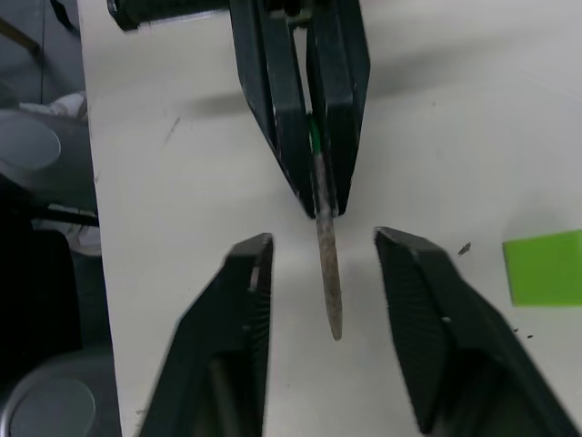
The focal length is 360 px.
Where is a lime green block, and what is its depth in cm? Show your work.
Location: (544, 264)
Edge pixels: (542, 236), (542, 305)
Apparent size = 305 - 236 = 69 px
Real size ≈ 2.7 cm
Depth = focal length * real size / apparent size = 360 * 2.7 / 69 = 14.1 cm
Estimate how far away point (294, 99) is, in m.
0.093
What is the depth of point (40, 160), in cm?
32.1
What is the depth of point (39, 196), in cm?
33.4
